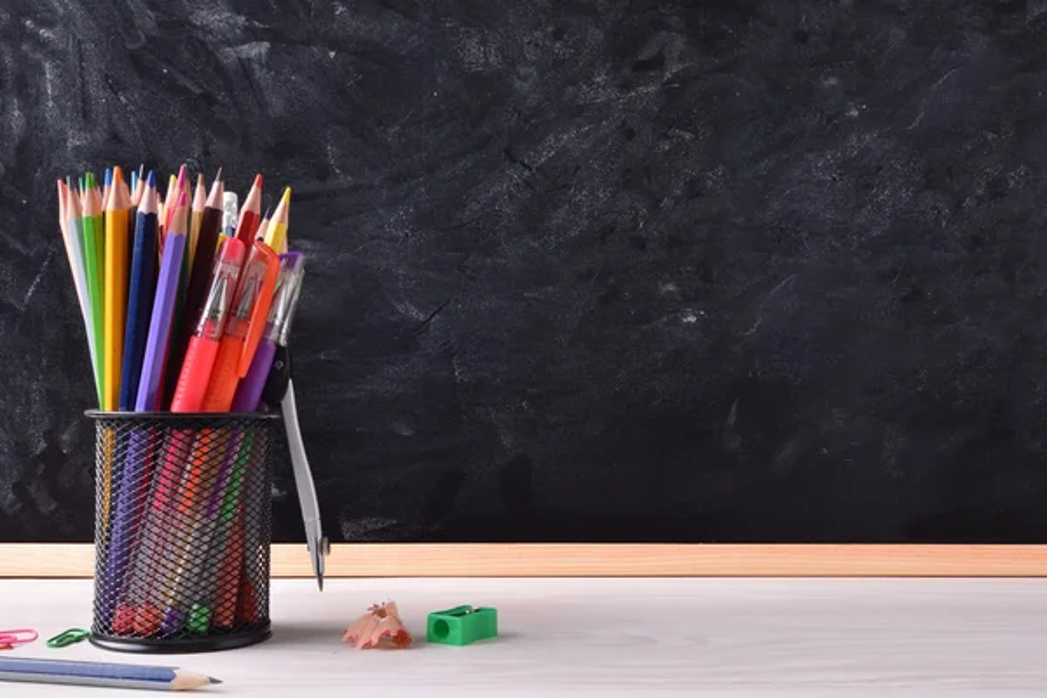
From where this photo was taken, how far away is the blue colored pencil seen at (140, 294)? Reply in plain English. -> Roughly 74.4 cm.
Out of the point at (573, 257) and the black mesh pencil holder, which one is the farther away? Reply in plain English. -> The point at (573, 257) is further.
Distance of the yellow colored pencil seen at (116, 287) from the lens? Reply in plain English. -> Maybe 74.6 cm.
How far from the yellow colored pencil seen at (116, 287) is the black mesh pencil holder seen at (182, 531)? Reply in plain English. -> It comes to 10.1 cm.
From the camera, how far is the point at (130, 18)? Reply in plain English. -> Looks like 98.9 cm.
